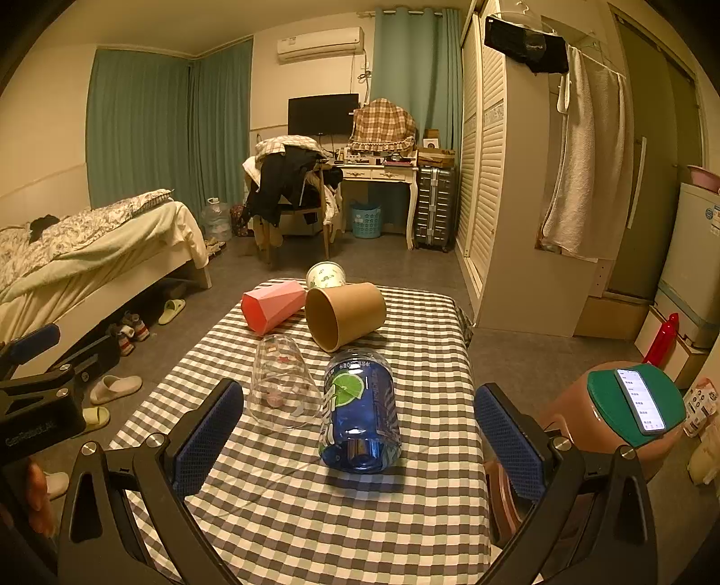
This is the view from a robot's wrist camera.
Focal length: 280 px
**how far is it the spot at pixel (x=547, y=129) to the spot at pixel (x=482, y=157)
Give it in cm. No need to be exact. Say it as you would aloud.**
seventy-eight centimetres

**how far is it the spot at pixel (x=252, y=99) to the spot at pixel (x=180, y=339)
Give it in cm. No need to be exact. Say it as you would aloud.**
two hundred seventy-eight centimetres

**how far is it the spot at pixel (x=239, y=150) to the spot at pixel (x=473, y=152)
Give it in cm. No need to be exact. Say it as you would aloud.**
two hundred fifty-five centimetres

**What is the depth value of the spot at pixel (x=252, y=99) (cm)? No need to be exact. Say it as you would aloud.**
two hundred thirty-six centimetres

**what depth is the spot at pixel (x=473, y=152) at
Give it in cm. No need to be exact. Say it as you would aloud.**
one hundred seventy-one centimetres

